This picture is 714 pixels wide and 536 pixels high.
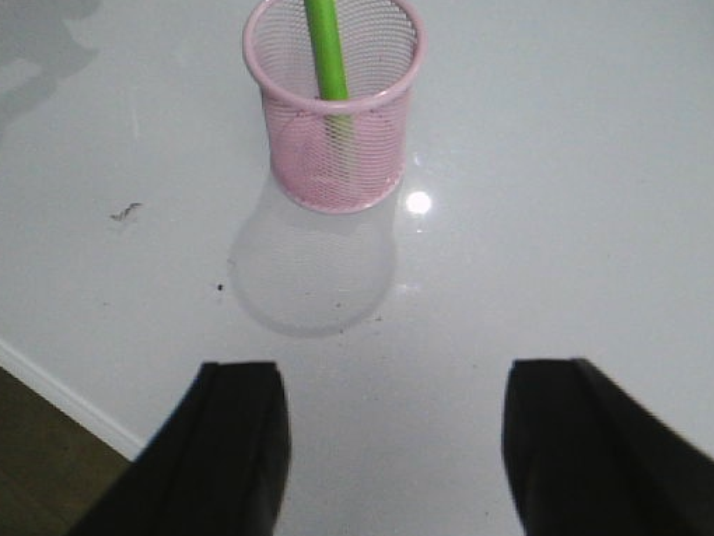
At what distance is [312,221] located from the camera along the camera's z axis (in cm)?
39.8

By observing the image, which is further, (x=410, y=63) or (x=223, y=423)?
(x=410, y=63)

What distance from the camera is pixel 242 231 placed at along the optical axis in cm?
39.5

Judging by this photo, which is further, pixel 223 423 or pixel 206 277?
pixel 206 277

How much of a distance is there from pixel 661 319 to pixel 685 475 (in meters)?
0.315

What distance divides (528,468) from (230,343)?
0.279 m

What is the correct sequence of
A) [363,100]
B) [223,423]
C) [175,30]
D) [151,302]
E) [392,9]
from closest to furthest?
[223,423] < [363,100] < [392,9] < [151,302] < [175,30]

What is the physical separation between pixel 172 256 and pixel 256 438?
306 millimetres

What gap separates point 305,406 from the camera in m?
0.349

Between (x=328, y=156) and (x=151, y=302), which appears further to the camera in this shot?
(x=151, y=302)

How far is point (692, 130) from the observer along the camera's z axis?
0.429 m

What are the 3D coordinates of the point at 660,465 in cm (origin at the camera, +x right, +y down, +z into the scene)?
(3.6, 2.3, 8.3)

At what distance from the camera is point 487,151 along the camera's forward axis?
42.1 centimetres

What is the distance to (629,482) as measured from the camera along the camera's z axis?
86 mm

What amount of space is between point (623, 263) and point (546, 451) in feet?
1.048

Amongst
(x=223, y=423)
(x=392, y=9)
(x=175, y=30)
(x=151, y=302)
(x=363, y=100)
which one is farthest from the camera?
(x=175, y=30)

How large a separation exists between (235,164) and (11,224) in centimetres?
12.8

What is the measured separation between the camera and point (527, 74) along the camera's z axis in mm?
450

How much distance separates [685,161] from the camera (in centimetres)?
41.8

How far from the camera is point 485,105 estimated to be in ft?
1.437

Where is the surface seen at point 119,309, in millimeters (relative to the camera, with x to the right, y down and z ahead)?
(-125, 22, 373)

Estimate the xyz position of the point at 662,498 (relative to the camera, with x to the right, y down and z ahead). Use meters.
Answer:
(0.034, 0.026, 0.079)
